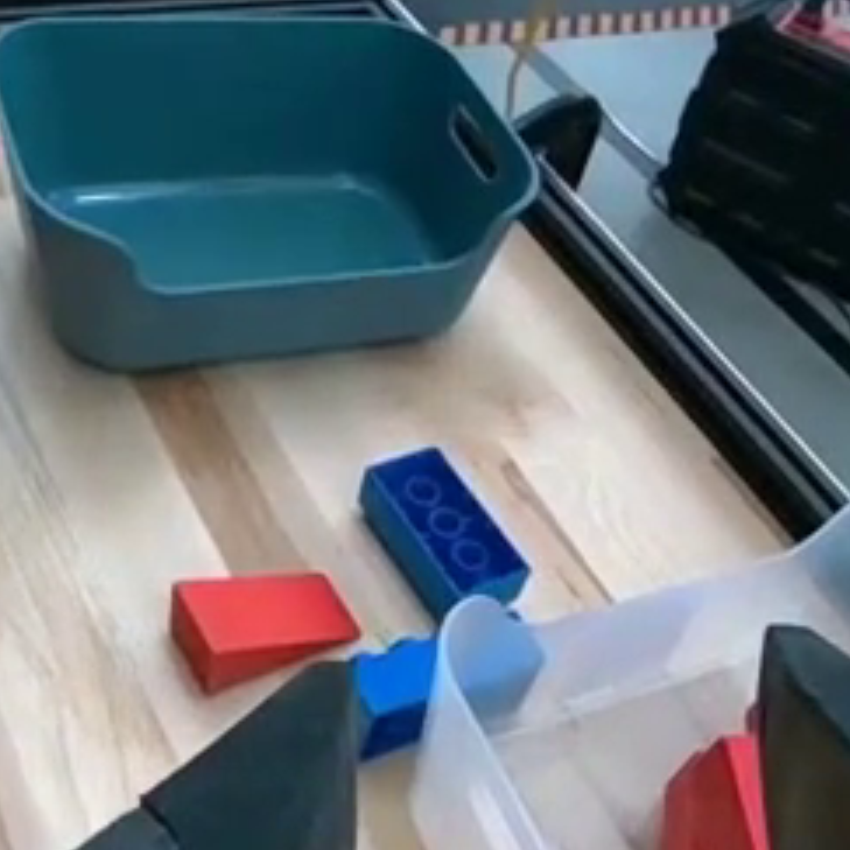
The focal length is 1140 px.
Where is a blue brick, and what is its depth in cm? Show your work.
Location: (438, 533)
Opposite edges: (397, 565), (480, 507)
Apparent span = √((480 - 397)² + (565 - 507)²) = 101 px
True span ≈ 3.9 cm
Depth = focal length · true span / apparent span = 1140 · 3.9 / 101 = 44.0 cm
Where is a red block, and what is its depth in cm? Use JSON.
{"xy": [253, 620], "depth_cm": 37.2}
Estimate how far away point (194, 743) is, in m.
0.36
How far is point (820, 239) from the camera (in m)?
2.12
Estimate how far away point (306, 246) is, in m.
0.53
